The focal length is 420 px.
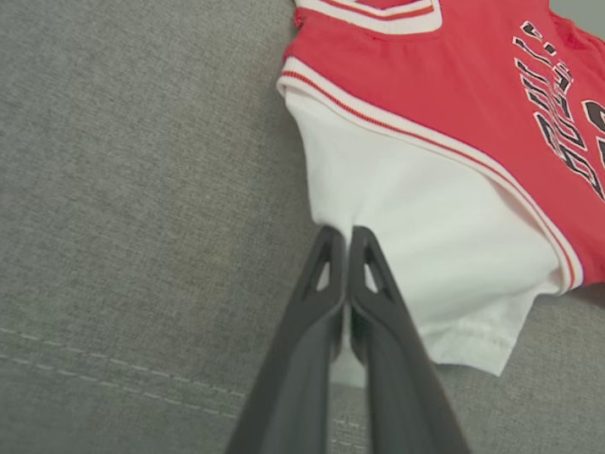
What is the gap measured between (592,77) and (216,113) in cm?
32.2

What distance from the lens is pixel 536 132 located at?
223 millimetres

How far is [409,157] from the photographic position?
0.504ft

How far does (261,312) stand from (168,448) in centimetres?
4.9

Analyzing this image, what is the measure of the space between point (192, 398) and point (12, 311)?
5.7 centimetres

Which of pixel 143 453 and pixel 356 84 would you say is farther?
pixel 356 84

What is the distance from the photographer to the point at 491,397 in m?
0.17

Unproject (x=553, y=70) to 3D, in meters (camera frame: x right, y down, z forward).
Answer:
(0.180, -0.112, 0.280)

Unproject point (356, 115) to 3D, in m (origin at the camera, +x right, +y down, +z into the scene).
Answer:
(0.021, -0.043, 0.158)

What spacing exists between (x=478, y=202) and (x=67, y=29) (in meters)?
0.16

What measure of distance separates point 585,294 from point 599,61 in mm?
242

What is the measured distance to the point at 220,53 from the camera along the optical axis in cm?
16.6

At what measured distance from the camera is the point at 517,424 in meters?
0.17

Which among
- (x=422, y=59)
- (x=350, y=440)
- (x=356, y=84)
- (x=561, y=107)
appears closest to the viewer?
(x=350, y=440)

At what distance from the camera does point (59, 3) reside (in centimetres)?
14.6

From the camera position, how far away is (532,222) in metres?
0.16

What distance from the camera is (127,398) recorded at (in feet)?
0.41

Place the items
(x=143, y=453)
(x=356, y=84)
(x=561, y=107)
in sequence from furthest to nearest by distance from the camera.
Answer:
(x=561, y=107) → (x=356, y=84) → (x=143, y=453)

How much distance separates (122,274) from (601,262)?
203 mm

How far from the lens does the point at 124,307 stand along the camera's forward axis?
0.13 metres

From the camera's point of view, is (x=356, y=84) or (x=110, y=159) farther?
(x=356, y=84)

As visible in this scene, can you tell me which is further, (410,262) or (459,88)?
(459,88)

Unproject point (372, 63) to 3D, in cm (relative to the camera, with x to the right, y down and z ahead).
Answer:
(3.3, -7.6, 18.7)
